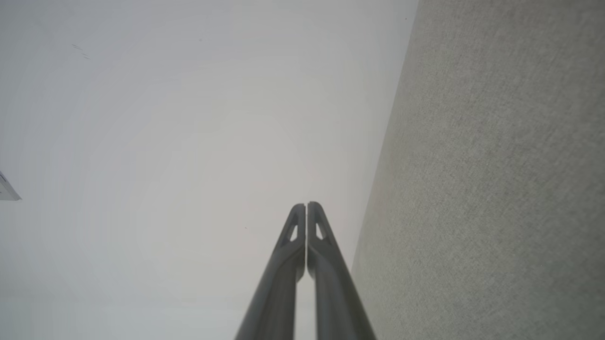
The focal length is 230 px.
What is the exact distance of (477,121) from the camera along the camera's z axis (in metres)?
0.176

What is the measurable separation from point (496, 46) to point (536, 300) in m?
0.169

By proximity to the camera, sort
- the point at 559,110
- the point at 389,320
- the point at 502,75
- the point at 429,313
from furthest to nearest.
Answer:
the point at 389,320 → the point at 429,313 → the point at 502,75 → the point at 559,110

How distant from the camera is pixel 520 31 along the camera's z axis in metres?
0.140

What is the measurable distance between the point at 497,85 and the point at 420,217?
0.489 feet

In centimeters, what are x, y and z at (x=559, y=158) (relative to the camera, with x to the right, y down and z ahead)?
(13.8, -0.6, 11.7)

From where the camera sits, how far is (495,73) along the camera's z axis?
6.28 inches

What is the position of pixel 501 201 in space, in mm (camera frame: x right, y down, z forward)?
(135, 21, 153)

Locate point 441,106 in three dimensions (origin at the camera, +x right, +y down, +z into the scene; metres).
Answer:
(0.137, -0.063, 0.225)

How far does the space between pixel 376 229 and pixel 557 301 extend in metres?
0.299

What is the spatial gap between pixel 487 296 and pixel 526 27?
0.603 feet

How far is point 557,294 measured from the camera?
0.117 meters

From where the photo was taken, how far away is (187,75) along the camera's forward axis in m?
0.465

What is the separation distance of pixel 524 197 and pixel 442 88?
0.132m

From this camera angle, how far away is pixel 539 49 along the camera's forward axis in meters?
0.127

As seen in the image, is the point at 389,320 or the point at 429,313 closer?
the point at 429,313

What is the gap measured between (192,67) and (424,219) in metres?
0.485

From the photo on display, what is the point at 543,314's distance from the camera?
0.124 metres

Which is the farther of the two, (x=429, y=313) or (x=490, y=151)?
(x=429, y=313)

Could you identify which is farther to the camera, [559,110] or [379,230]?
[379,230]

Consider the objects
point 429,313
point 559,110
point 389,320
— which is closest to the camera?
point 559,110

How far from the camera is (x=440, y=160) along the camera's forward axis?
22.3 centimetres

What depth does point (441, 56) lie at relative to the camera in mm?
231
